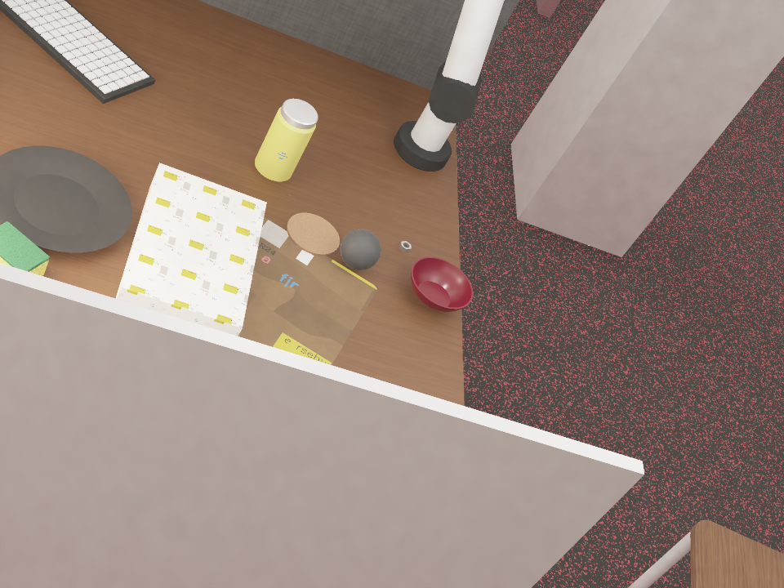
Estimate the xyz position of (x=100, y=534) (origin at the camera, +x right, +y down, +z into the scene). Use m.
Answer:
(-0.372, 0.307, 1.542)

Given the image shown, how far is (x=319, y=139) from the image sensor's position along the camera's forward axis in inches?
91.57

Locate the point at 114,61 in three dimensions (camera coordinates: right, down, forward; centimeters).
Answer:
(-50.4, -42.2, 219.3)

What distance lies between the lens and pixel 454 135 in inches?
99.56

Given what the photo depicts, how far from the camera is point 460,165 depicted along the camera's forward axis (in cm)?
375.1

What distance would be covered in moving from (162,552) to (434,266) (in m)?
0.81

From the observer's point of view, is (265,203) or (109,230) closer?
(109,230)

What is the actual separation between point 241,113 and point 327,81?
261 mm

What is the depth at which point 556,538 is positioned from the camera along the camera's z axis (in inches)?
60.22

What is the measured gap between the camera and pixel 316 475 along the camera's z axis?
1.45 m

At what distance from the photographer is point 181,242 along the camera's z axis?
189.8cm

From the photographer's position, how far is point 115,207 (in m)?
1.96

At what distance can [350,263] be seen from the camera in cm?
208.4

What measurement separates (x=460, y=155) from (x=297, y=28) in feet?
4.43

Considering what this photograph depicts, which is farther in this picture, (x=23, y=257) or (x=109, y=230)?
(x=109, y=230)

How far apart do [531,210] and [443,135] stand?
132.7 cm

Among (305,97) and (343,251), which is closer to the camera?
(343,251)
